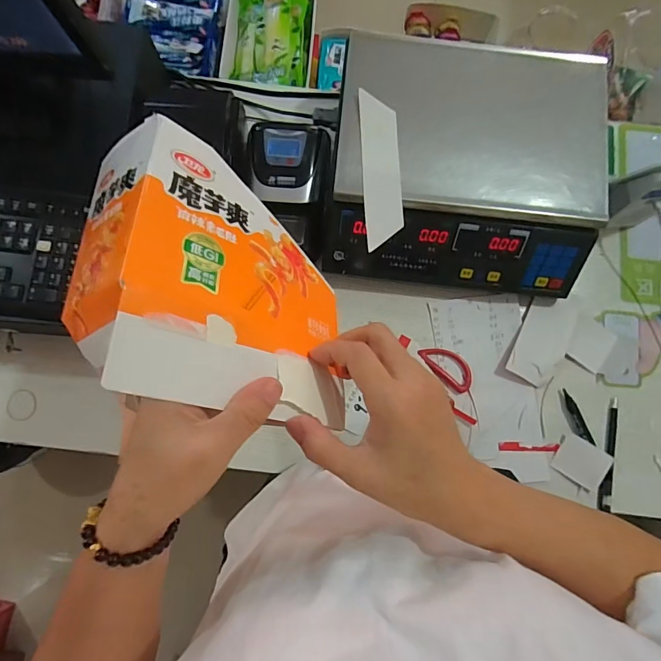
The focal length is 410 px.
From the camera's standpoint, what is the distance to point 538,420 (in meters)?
0.57

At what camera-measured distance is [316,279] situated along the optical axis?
0.32 m

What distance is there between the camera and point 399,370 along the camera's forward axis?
0.25m

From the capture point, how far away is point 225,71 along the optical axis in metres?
0.74

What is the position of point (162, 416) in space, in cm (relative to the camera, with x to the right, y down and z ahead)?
(-9.1, 4.7, 22.2)

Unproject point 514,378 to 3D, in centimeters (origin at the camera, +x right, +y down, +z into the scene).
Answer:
(26.0, 6.8, 57.8)

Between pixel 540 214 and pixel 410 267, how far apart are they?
171 mm

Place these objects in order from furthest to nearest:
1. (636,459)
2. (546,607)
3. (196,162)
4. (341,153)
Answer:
(636,459) → (341,153) → (196,162) → (546,607)

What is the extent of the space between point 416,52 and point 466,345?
0.39 m

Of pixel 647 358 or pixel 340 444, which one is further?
pixel 647 358

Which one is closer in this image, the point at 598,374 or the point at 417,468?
the point at 417,468

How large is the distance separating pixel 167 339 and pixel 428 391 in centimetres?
15.1

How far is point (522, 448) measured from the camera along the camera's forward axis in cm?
56.9

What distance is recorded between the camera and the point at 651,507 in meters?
0.56

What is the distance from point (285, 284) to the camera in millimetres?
286

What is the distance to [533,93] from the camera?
504 mm

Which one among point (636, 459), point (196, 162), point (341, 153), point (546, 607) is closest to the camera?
point (546, 607)

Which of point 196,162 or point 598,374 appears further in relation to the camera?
point 598,374

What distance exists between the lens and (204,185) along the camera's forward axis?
266 mm

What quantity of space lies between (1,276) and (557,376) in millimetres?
719

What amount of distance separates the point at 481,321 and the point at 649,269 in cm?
25.2

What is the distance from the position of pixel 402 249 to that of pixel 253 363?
363 millimetres

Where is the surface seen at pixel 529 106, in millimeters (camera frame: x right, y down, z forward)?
(246, -277, 507)
